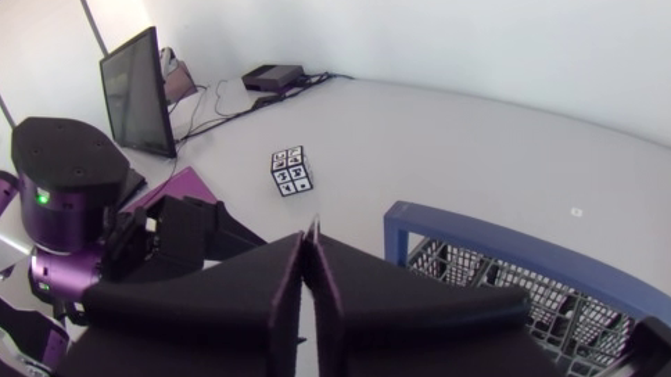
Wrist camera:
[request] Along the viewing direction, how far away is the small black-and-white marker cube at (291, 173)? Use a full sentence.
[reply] The photo places the small black-and-white marker cube at (291, 173) at a depth of 21.6 in.
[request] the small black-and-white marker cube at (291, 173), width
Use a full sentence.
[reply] The small black-and-white marker cube at (291, 173) is approximately 2.5 in in width.
